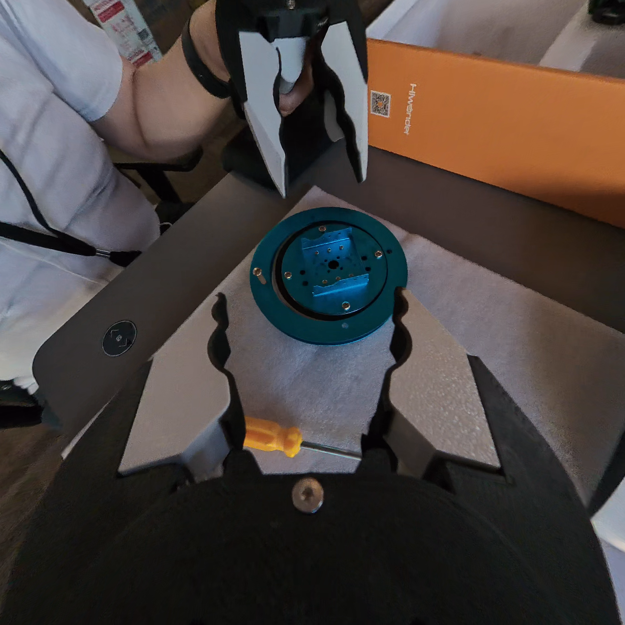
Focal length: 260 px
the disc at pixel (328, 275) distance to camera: 7.8in.
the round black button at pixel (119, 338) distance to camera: 9.4in.
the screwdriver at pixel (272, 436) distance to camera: 6.6in.
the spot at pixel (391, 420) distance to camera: 2.7in.
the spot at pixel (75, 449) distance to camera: 2.4in.
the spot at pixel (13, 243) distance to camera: 10.1in.
